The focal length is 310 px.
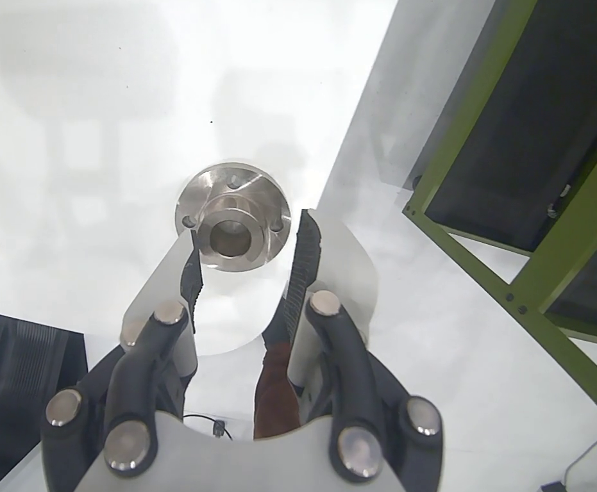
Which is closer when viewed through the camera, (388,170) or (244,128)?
(244,128)

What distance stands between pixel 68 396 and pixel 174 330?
28 millimetres

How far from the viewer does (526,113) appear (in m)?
0.641

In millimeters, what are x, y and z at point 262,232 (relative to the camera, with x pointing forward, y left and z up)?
(135, 17, 6)

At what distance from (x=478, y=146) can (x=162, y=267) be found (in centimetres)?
71.8

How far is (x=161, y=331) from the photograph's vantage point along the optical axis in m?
0.078

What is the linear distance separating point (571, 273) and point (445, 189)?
323 mm

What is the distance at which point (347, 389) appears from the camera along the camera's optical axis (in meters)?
0.070

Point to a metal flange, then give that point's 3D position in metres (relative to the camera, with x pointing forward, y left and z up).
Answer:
[234, 218], at (0.131, 0.029, 0.012)

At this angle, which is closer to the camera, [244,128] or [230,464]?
[230,464]

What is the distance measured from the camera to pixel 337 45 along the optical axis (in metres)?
0.120

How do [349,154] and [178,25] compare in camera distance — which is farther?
[349,154]

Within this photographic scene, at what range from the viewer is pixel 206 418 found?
1.136 m

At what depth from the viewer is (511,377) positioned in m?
1.282

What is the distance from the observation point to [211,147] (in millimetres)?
133

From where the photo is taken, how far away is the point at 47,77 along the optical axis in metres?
0.109

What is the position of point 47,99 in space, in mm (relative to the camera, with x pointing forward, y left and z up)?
(113, 109, 64)

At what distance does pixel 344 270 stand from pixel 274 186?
0.057m
